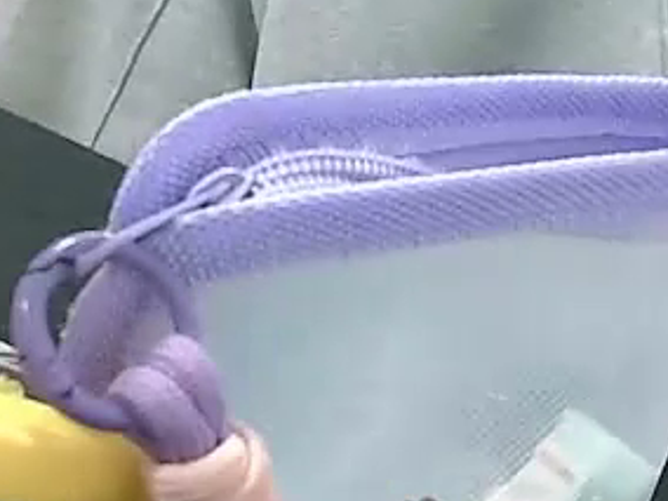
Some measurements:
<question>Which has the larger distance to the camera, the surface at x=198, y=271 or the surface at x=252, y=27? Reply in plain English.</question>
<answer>Checking the surface at x=198, y=271 against the surface at x=252, y=27, the farther from the camera turns out to be the surface at x=252, y=27.</answer>
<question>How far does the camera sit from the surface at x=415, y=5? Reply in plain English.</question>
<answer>From the viewpoint of this photo, the surface at x=415, y=5 is 25 inches away.</answer>
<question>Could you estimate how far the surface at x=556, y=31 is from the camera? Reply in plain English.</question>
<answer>Along the camera's viewing axis, the surface at x=556, y=31 is 24 inches out.</answer>
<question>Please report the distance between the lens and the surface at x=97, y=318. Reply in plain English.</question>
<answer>The surface at x=97, y=318 has a depth from the camera of 6 inches.</answer>
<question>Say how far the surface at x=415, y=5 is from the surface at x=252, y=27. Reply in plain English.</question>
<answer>From the surface at x=415, y=5 to the surface at x=252, y=27 it is 5 inches.</answer>
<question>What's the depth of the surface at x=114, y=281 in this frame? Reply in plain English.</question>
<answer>The scene depth at the surface at x=114, y=281 is 6 inches.</answer>
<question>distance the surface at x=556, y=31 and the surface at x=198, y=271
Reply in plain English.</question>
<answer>Taking depth into account, the surface at x=556, y=31 and the surface at x=198, y=271 are 20 inches apart.</answer>
